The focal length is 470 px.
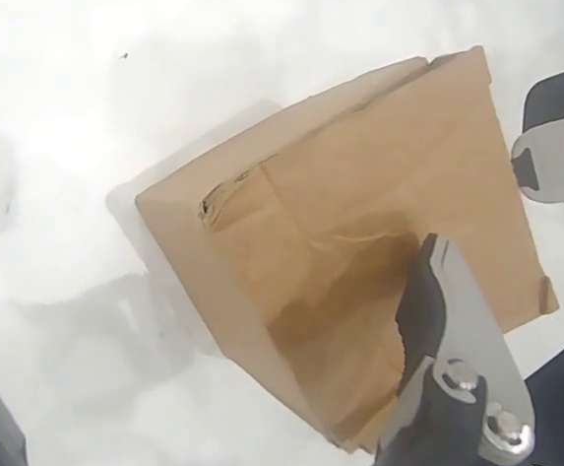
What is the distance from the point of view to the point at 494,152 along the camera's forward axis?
0.130m

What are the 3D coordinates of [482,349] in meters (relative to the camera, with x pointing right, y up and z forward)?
(0.038, -0.022, 0.098)

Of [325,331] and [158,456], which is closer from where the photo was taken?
[325,331]

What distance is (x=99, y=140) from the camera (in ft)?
0.554

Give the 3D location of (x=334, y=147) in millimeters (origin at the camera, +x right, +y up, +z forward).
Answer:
(12, 21, 117)

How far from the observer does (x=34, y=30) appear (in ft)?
0.508

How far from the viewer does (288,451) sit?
0.218 metres

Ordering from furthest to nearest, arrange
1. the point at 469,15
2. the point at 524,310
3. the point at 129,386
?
the point at 469,15
the point at 129,386
the point at 524,310

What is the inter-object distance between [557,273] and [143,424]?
0.821ft

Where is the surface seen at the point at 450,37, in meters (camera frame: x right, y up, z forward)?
(0.085, 0.099, 0.251)

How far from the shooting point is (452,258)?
0.117m

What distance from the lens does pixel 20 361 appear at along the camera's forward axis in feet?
0.521

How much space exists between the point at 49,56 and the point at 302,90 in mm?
107

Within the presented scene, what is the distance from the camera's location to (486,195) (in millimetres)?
134

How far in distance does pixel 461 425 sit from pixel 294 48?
0.170 meters

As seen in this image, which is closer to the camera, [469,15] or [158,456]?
[158,456]

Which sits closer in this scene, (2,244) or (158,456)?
(2,244)

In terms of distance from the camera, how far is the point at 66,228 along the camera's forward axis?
0.540ft

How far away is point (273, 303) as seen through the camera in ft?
0.367

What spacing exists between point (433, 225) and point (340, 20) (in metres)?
0.132

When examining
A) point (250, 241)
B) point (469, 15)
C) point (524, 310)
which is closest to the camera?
point (250, 241)

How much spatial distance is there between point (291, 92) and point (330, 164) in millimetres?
103
